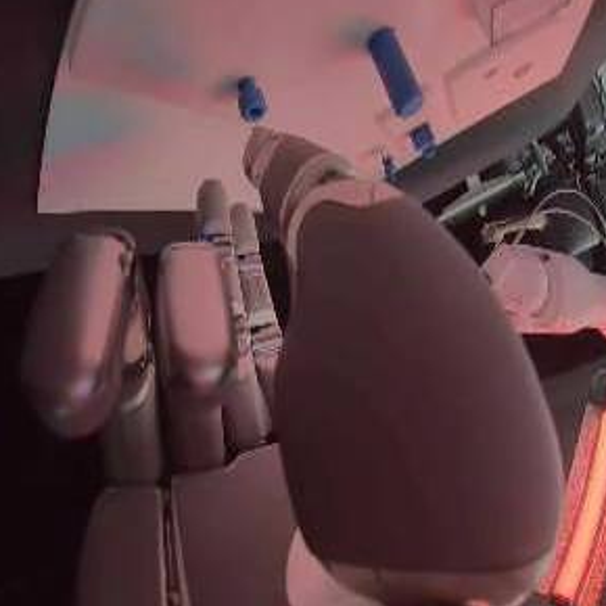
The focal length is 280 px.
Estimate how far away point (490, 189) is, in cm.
155.1
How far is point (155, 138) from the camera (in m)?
0.140
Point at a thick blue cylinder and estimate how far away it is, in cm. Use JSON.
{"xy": [395, 76], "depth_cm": 12.4}
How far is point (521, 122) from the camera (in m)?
0.399
